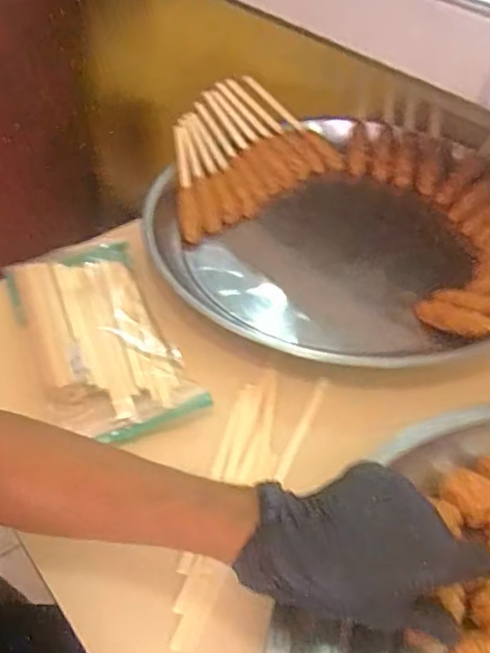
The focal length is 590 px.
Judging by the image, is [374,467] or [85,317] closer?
[374,467]

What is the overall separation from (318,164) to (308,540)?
1.862ft

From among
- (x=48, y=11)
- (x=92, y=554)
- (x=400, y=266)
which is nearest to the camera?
(x=92, y=554)

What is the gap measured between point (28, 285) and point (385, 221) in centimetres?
42.3

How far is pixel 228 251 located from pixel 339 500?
0.399 m

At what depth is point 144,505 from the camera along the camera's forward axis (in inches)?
13.52

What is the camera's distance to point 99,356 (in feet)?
1.711

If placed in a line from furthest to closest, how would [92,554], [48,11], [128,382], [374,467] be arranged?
[48,11] → [128,382] → [92,554] → [374,467]

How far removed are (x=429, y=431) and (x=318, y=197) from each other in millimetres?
380

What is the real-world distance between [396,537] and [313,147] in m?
0.583

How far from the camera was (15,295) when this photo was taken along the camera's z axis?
1.943 feet

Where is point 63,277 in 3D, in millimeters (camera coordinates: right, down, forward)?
(-191, -49, 601)

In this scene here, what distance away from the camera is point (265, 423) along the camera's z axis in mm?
513

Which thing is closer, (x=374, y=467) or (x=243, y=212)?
(x=374, y=467)

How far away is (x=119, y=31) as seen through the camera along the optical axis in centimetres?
119.1

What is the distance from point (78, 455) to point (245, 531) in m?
0.116

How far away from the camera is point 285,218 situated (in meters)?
0.740

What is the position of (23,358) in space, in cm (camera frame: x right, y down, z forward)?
(-21.3, 3.2, 53.8)

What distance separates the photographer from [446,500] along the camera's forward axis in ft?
1.480

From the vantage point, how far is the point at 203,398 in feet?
1.657

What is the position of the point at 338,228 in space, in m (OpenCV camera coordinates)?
(0.104, -0.111, 0.738)

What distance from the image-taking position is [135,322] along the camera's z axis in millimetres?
568
